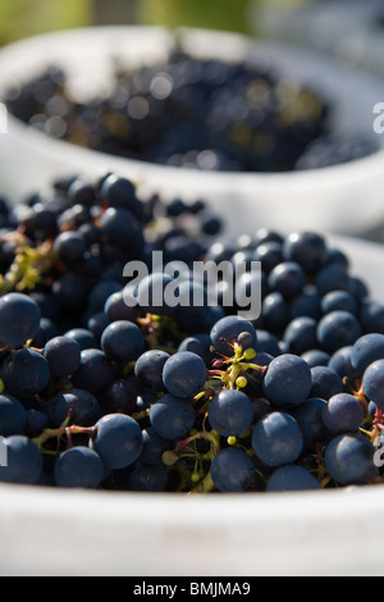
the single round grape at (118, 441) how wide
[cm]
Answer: 1.4cm
